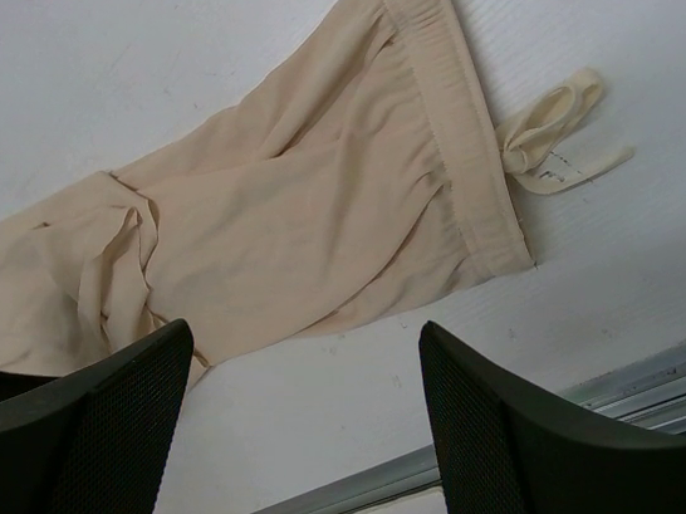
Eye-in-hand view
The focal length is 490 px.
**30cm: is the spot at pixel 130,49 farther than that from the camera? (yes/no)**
Yes.

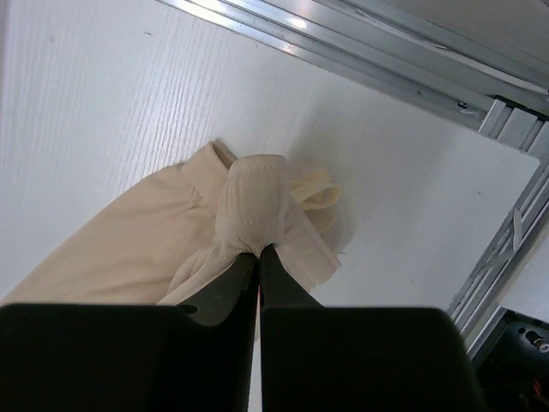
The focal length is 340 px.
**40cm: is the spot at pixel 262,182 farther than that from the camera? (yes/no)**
No.

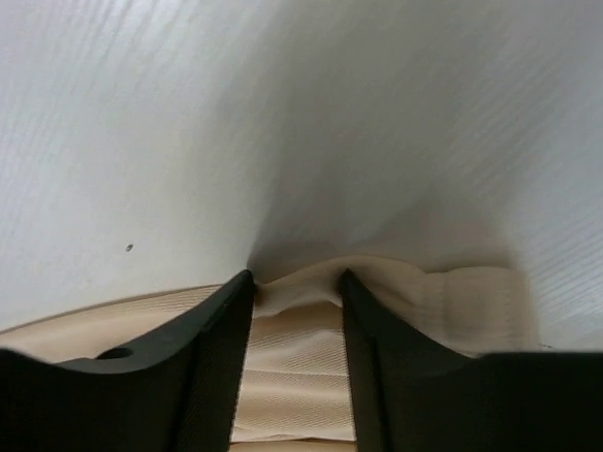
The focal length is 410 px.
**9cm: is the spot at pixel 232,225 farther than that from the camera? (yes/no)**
Yes.

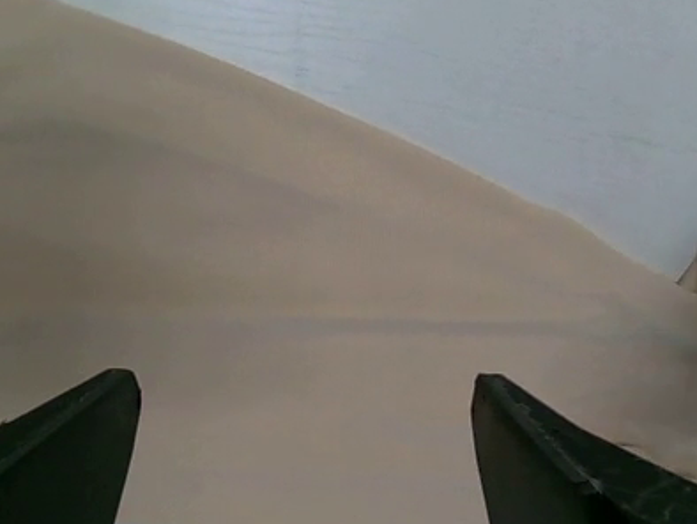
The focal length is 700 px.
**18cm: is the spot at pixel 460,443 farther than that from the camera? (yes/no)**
Yes.

